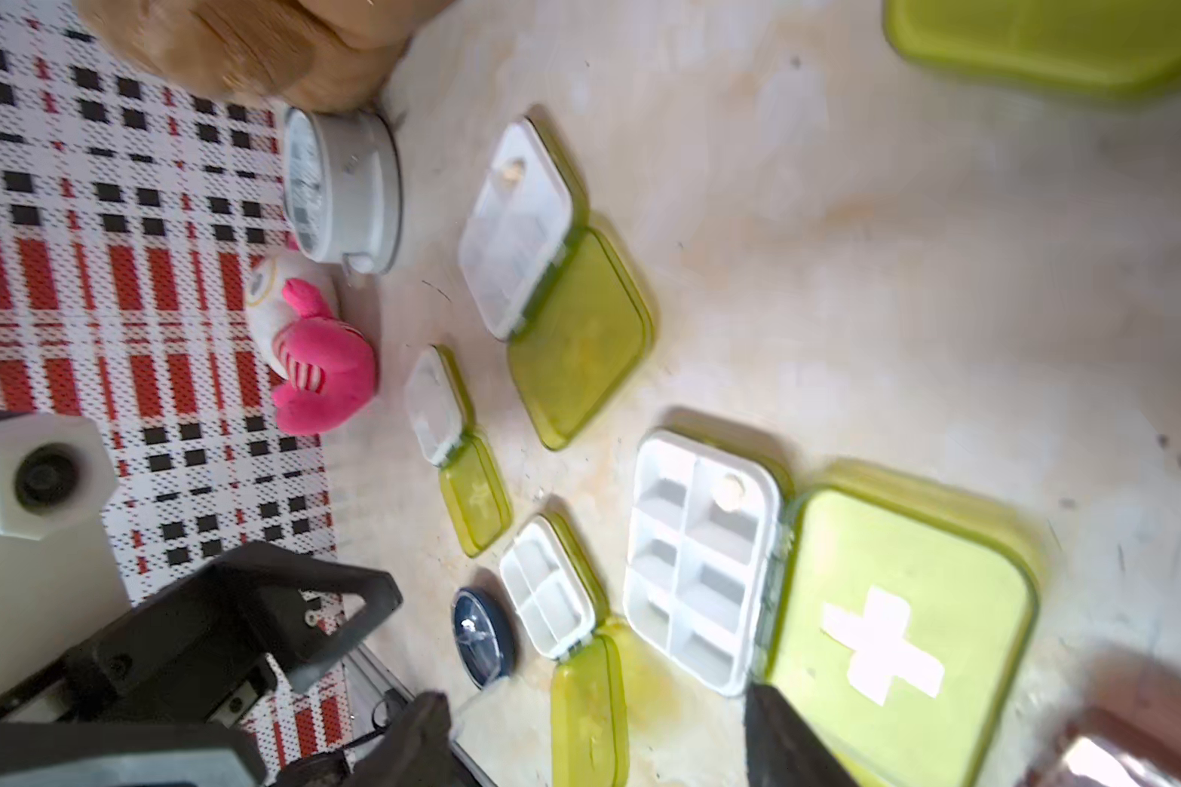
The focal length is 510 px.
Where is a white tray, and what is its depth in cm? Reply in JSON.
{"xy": [702, 544], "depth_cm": 19.9}
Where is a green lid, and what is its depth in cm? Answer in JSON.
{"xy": [581, 344], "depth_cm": 26.1}
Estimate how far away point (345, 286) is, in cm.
52.3
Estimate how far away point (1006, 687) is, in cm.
14.7
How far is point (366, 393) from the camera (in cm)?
48.0
